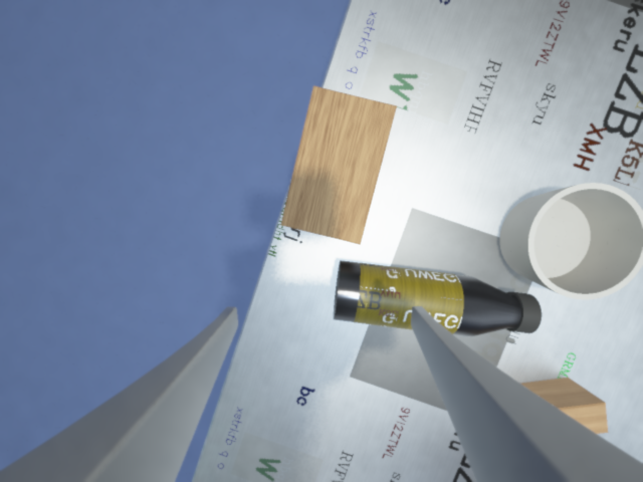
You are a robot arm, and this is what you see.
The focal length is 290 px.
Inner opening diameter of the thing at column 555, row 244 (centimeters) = 7
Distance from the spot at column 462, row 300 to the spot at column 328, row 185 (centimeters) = 12
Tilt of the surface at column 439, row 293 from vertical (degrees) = 61
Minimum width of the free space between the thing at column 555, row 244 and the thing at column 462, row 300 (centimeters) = 1
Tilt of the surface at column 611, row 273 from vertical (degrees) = 5
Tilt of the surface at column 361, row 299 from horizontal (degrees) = 1
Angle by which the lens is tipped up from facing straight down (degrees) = 5
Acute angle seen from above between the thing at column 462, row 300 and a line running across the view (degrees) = 7
